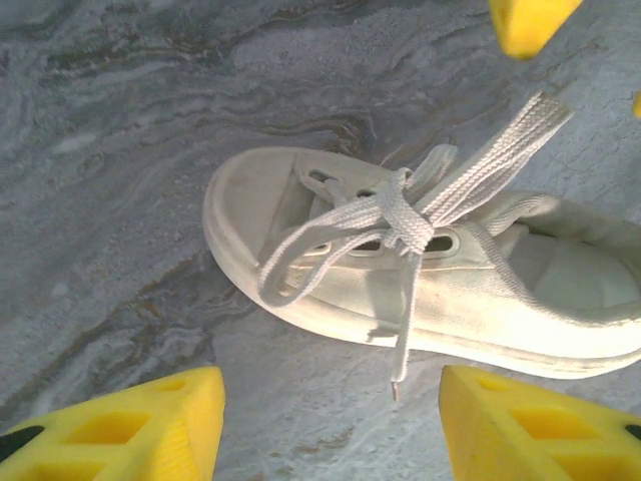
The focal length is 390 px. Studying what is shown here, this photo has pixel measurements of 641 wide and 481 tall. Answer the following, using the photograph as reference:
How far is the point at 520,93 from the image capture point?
0.284 meters

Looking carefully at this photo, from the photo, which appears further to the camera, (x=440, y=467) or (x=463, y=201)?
(x=440, y=467)

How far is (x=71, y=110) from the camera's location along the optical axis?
0.306 m

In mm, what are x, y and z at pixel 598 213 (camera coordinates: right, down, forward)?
(120, -12, 171)

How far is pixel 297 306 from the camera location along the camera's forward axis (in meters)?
0.202

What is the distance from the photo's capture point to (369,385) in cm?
22.3

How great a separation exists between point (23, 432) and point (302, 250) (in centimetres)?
13.9

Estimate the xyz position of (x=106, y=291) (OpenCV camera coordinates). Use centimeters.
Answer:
(-14.2, 3.2, 25.3)

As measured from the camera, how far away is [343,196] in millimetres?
195

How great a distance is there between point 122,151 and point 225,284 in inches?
5.27

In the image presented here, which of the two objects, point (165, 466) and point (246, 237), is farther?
point (246, 237)

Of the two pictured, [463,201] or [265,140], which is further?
[265,140]

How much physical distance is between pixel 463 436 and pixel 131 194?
0.875 feet

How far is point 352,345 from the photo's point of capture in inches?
9.12

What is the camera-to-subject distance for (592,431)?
6.2cm

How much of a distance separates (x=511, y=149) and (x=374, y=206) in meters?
0.056

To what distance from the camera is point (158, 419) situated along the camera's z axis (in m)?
0.069

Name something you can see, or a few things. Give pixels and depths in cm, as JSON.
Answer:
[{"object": "knot", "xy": [406, 225], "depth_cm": 15.2}]
